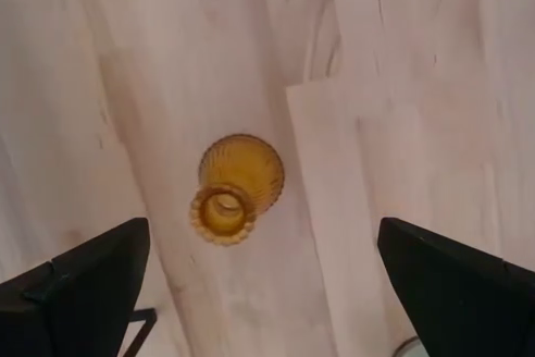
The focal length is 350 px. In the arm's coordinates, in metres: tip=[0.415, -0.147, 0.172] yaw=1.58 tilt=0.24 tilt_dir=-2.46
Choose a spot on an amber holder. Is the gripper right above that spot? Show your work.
Amber holder: pixel (233, 188)
Where the gripper would land: (282, 164)
Gap right in the image ≈ -0.026 m
Gap up in the image ≈ -0.004 m
Image right, in the arm's axes = (cos(yaw), sin(yaw)) = (cos(1.58), sin(1.58)) = (-0.009, 1.000)
Image up, in the arm's axes = (-sin(yaw), cos(yaw)) = (-1.000, -0.009)
Move = gap right × image right + gap up × image up = -0.026 × (-0.009, 1.000) + (-0.004) × (-1.000, -0.009) = (0.004, -0.026) m
New position = tip + move = (0.415, -0.147) + (0.004, -0.026) = (0.419, -0.173) m
Length of the move = √(0.004² + (-0.026)²) = 0.026 m
Lined up (within 0.02 m)? 0.026 ≥ 0.02, so no
